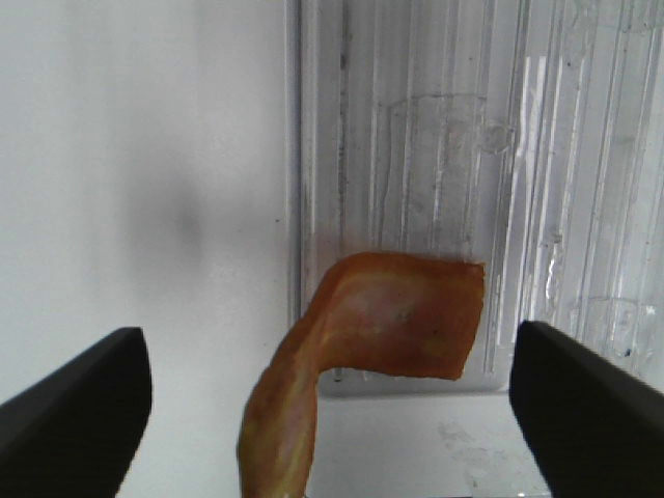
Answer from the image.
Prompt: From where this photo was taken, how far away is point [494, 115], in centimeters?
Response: 16.7

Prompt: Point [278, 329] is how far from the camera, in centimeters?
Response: 17.7

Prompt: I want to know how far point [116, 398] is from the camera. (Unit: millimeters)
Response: 103

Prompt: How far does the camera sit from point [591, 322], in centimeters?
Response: 18.6

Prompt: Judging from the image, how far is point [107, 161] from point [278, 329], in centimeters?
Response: 7.8

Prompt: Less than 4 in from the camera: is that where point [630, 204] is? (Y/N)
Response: N

